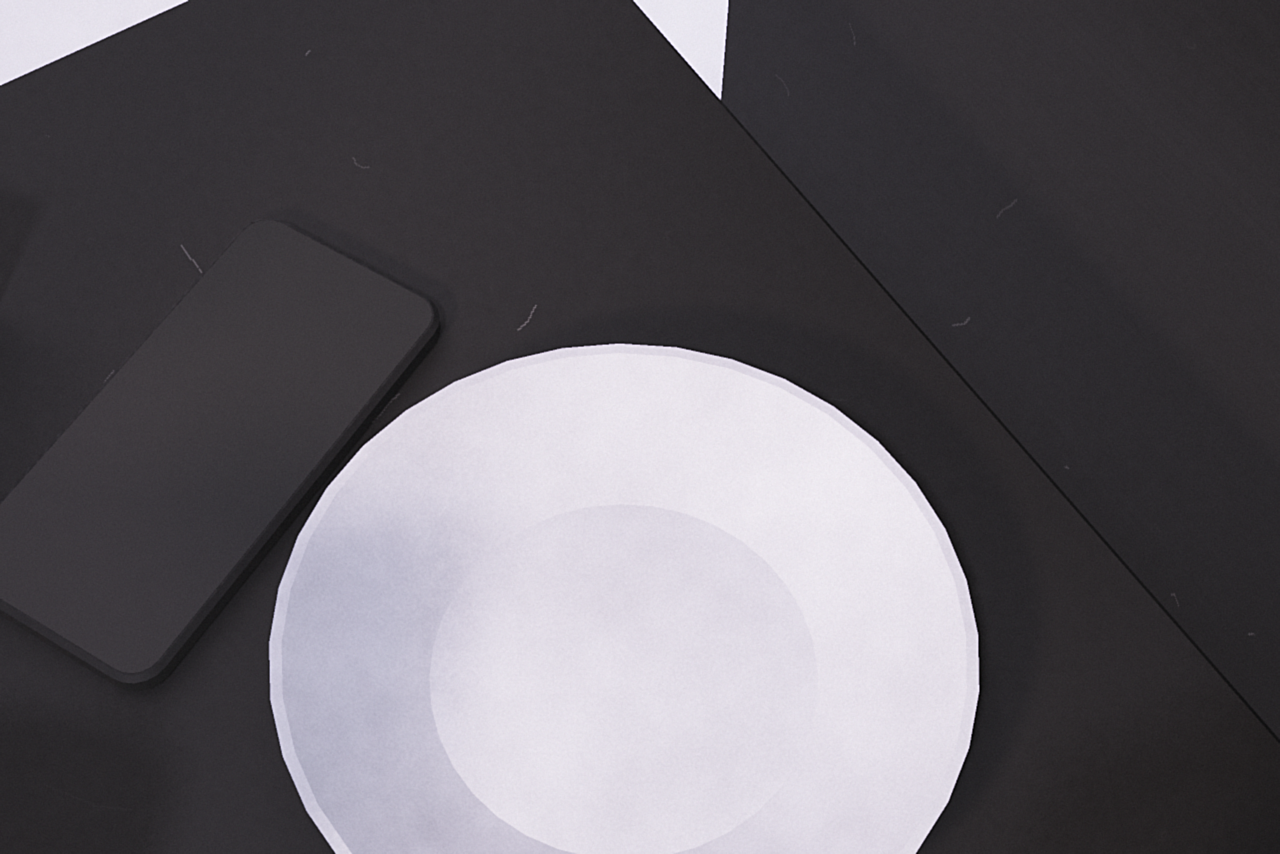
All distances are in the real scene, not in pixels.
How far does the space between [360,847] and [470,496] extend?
106 mm

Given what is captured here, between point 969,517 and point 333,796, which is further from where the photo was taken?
point 969,517

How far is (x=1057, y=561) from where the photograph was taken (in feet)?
1.906

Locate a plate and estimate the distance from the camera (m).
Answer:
[623, 623], 0.564 m

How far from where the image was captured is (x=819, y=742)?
0.546 m

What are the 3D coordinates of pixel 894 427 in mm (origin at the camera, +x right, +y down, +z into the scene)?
(71, 0, 602)

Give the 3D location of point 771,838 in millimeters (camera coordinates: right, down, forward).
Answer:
(32, 101, 530)

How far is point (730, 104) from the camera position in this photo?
0.922m

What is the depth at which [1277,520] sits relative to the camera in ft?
2.325

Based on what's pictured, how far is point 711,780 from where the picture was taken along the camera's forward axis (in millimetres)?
542

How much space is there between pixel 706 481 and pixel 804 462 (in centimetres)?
2.7

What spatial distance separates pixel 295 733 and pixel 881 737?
0.145 metres

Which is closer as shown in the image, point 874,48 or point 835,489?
point 835,489

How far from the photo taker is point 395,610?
55.9 cm

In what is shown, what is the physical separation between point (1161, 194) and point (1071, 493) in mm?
178

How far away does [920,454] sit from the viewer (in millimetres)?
598

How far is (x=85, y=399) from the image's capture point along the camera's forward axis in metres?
0.602
